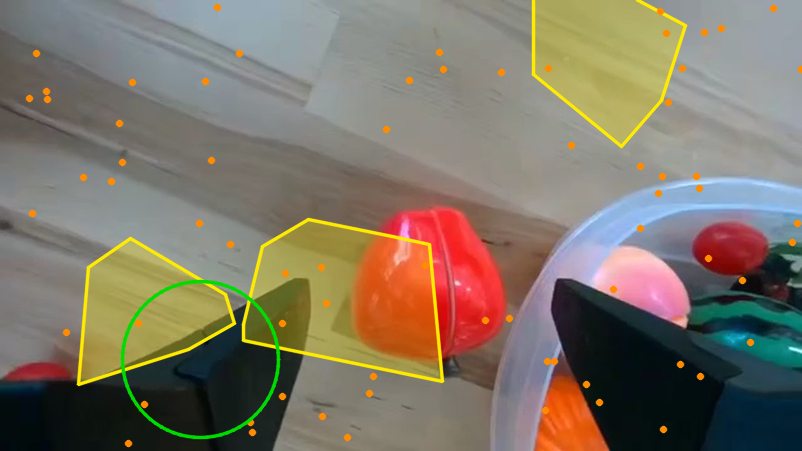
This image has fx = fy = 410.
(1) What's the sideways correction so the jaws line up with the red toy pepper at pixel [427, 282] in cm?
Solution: Left: 0.2 centimetres.
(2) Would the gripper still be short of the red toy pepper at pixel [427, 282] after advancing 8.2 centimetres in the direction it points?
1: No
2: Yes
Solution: 1
